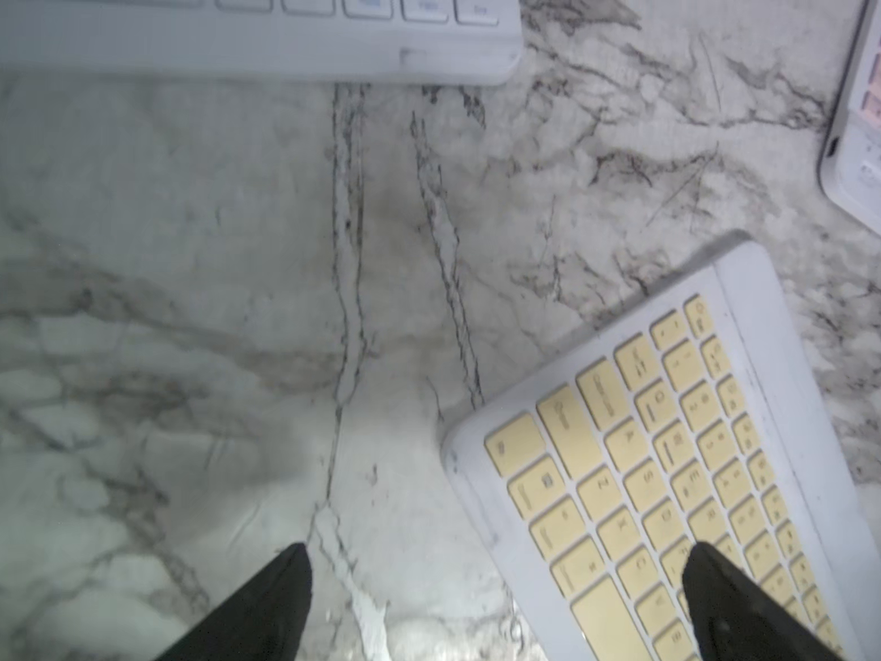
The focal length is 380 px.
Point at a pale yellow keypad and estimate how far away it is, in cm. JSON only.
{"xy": [636, 360], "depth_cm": 14.5}
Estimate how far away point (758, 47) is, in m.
0.157
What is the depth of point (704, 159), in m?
0.151
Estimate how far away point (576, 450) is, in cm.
13.9
